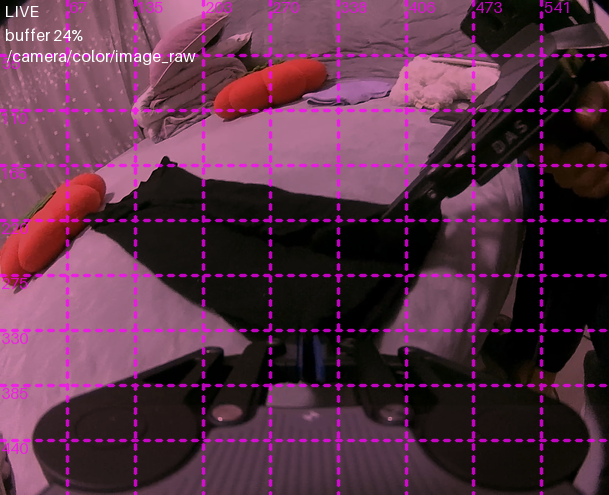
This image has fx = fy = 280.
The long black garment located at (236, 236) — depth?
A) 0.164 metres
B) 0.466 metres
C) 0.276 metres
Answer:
C
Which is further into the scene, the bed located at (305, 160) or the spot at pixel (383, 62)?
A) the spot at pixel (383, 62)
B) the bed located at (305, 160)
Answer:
A
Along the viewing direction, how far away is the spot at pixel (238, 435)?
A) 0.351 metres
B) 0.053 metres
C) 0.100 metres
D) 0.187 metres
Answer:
B
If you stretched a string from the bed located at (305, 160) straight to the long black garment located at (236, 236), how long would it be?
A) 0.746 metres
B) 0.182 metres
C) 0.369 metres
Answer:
B
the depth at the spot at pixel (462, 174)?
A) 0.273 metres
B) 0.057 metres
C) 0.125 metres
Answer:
C
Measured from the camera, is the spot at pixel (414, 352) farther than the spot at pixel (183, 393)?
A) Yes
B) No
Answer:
A
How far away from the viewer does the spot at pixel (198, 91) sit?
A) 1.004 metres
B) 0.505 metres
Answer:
A
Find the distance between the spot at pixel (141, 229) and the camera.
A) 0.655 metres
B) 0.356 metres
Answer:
B
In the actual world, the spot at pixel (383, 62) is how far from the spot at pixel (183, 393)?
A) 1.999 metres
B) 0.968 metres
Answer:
B
